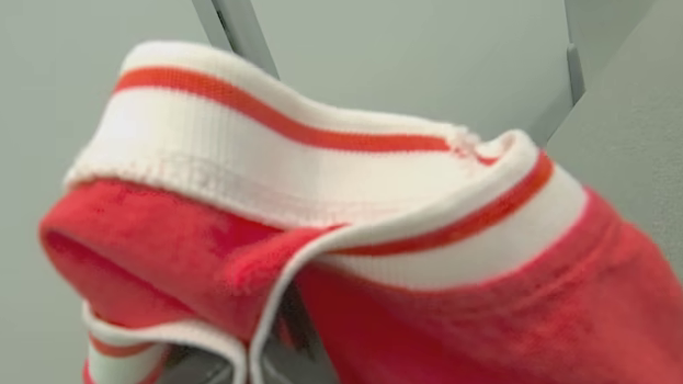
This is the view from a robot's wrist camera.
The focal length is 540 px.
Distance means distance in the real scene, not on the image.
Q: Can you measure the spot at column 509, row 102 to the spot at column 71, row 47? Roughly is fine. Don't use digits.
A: ninety-five centimetres
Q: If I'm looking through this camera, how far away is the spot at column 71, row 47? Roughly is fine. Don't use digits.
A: fifty-six centimetres
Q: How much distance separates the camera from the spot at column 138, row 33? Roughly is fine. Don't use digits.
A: sixty-three centimetres
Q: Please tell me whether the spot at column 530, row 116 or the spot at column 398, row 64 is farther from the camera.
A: the spot at column 530, row 116
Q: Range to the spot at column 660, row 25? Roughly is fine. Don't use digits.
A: one hundred eight centimetres
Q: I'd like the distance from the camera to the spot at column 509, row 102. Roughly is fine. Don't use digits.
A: one hundred twenty-six centimetres
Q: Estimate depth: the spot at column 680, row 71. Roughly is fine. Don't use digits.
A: ninety centimetres
